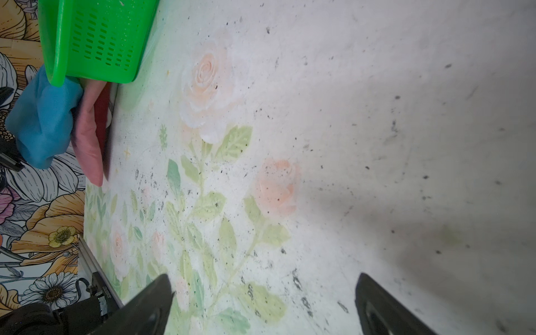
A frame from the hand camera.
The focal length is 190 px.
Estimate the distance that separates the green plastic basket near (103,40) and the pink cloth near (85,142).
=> 19.3 cm
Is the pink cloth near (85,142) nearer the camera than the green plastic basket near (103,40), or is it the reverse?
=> the green plastic basket
